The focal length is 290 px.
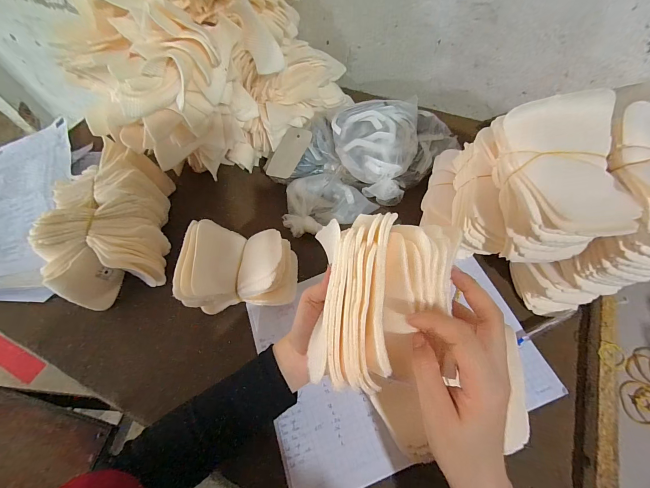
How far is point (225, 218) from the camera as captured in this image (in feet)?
1.623

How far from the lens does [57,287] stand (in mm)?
359

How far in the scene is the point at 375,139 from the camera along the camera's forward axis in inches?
18.11

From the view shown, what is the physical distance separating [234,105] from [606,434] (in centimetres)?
62.7

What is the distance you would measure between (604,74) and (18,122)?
193.5cm

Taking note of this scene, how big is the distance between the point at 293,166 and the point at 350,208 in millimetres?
122

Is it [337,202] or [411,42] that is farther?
[411,42]

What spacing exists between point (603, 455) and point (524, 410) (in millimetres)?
82

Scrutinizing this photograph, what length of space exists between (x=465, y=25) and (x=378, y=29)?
14.8 cm

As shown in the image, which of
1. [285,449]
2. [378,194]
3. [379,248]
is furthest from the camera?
[378,194]

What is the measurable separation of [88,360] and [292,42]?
0.559 meters

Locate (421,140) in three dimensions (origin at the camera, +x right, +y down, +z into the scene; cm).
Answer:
(16.7, -17.9, 50.0)

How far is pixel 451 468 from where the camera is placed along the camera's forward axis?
204mm

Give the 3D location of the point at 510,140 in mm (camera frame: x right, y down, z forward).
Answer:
(189, -105, 292)

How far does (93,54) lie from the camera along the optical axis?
351 millimetres

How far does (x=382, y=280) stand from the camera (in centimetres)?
22.2

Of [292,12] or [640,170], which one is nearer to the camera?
[640,170]

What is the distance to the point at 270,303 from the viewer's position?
40.5 cm

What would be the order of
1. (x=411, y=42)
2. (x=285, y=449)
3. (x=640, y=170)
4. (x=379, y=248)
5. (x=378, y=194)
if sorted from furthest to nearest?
(x=411, y=42), (x=378, y=194), (x=285, y=449), (x=640, y=170), (x=379, y=248)

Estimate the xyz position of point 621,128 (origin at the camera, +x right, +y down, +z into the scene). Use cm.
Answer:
(29.0, -11.3, 28.1)

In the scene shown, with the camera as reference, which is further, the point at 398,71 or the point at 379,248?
the point at 398,71

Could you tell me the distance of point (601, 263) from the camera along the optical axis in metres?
0.307

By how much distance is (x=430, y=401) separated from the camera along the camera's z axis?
0.676 ft
